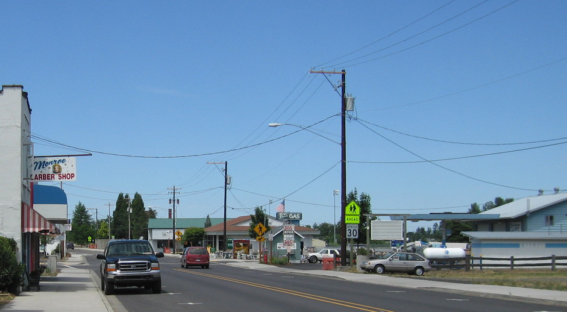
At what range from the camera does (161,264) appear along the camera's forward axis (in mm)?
54875

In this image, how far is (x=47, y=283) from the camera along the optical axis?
26406 mm

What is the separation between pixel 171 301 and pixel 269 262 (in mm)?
33506

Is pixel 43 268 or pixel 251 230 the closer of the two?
pixel 43 268

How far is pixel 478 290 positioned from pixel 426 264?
12027mm

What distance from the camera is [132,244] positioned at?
22125mm

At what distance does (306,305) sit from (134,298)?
6.16 m

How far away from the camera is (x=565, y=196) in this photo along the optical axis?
45562 millimetres

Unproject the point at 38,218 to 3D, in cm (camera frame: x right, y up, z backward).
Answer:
(-865, -220, -2172)

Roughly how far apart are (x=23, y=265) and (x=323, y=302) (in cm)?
974

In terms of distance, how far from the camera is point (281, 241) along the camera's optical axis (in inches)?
2206

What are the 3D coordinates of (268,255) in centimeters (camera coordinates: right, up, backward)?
(-131, -862, -5353)

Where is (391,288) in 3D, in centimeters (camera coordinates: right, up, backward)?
(434, -532, -2464)

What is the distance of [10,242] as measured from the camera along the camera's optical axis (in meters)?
19.8

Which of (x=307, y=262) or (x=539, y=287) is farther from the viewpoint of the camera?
(x=307, y=262)

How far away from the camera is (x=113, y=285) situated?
21.0 meters

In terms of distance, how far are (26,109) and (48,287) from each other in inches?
280

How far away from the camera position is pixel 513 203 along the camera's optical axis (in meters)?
52.0

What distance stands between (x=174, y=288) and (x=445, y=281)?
12.7 metres

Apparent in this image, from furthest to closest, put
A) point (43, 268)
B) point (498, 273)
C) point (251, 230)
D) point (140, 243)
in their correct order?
point (251, 230) > point (498, 273) > point (43, 268) > point (140, 243)

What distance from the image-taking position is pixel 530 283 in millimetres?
25375

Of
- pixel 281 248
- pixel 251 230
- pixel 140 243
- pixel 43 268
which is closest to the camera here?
pixel 140 243

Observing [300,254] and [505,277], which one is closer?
[505,277]
